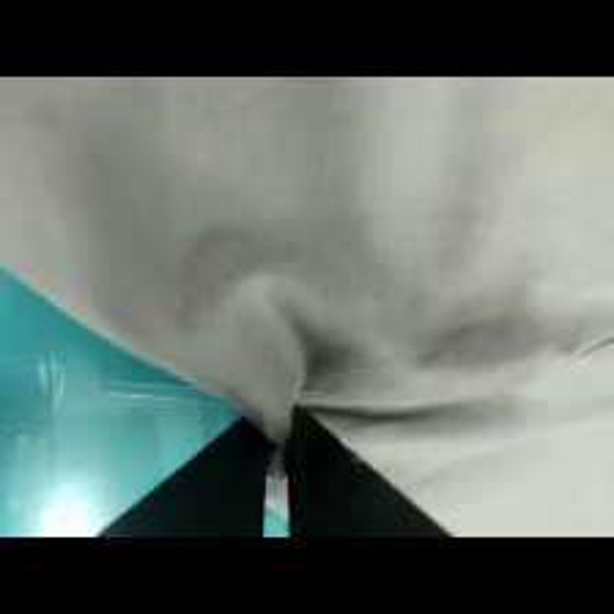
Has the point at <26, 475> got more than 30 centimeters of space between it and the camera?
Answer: nope
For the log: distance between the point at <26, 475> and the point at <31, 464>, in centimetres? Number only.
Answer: 0.3
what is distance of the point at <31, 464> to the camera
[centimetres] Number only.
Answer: 15.6
